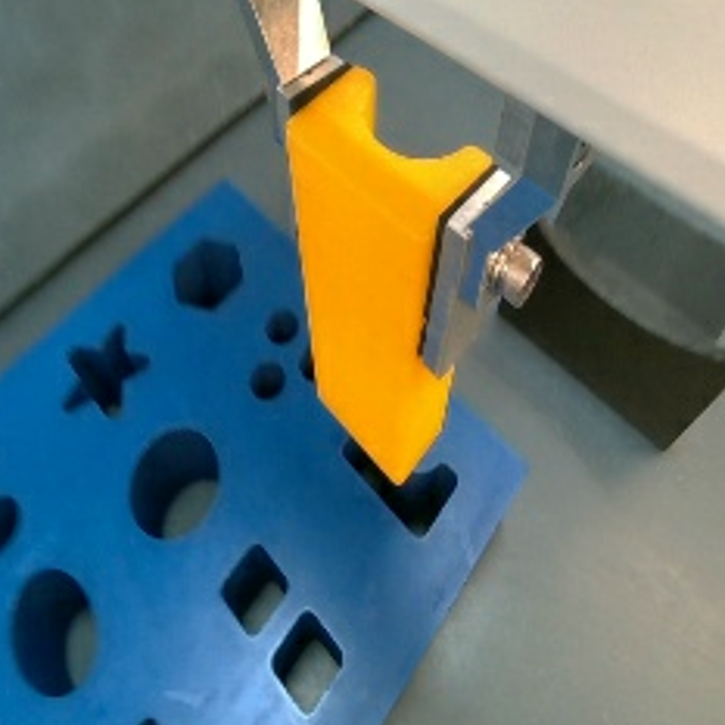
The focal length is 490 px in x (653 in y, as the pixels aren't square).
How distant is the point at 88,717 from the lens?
18.8 cm

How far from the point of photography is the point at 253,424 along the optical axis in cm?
24.4

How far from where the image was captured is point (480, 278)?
109mm

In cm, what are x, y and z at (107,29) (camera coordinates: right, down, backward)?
(-17.9, -17.5, -33.5)

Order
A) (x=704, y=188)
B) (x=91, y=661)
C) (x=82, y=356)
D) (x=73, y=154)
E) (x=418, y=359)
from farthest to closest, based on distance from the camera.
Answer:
1. (x=73, y=154)
2. (x=82, y=356)
3. (x=91, y=661)
4. (x=418, y=359)
5. (x=704, y=188)

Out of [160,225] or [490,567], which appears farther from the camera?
[160,225]

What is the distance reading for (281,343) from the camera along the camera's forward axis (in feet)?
0.943

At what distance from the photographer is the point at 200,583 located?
0.211 metres

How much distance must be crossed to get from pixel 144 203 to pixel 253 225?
13.0cm

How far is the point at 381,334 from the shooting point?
14.2 cm

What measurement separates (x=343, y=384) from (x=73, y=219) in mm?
279

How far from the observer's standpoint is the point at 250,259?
0.291 meters

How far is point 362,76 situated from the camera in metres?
0.136

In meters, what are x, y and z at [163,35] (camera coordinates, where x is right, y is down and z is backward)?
(-0.150, -0.185, -0.363)

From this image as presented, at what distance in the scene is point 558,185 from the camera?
96mm

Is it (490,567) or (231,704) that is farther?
(490,567)

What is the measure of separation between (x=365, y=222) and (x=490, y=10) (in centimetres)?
5.4

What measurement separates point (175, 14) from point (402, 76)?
0.197 meters

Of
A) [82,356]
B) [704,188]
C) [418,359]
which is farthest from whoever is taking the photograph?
[82,356]

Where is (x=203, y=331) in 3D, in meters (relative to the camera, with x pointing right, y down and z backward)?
(-0.088, -0.013, -0.267)

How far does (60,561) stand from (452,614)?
192 millimetres

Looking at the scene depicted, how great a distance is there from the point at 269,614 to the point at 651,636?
7.83 inches
